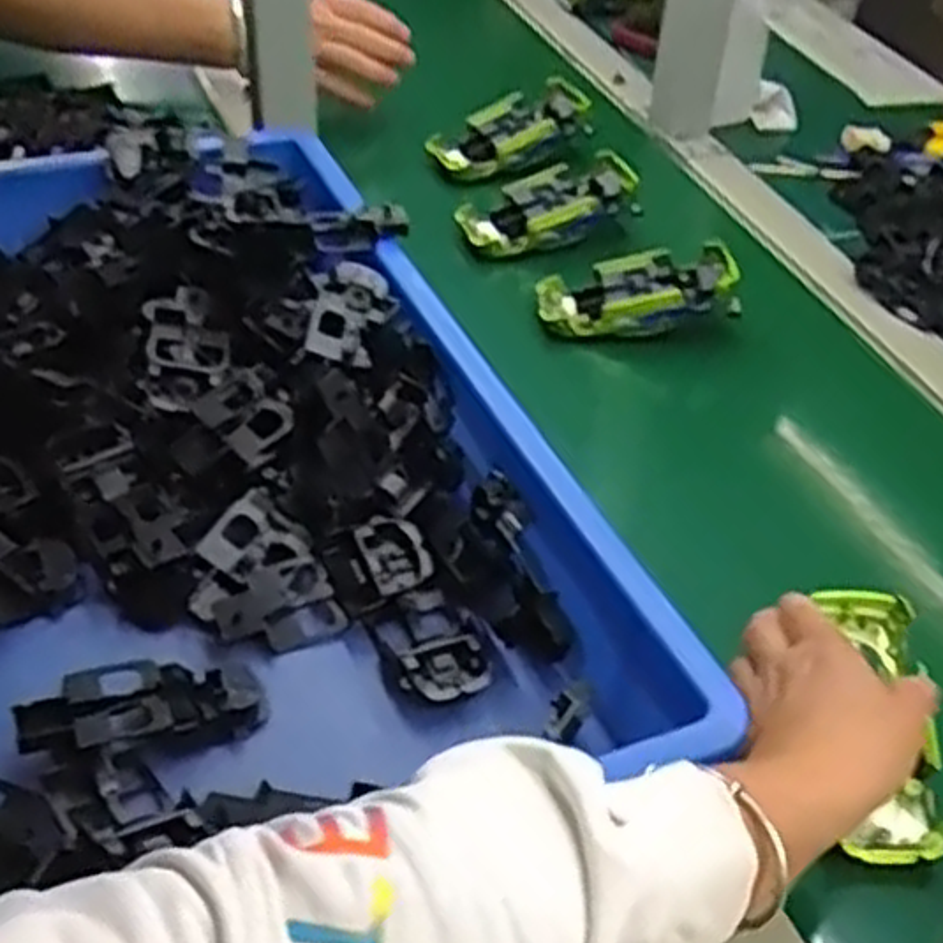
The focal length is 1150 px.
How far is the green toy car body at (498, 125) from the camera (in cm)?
92.3
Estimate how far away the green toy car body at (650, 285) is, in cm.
78.3
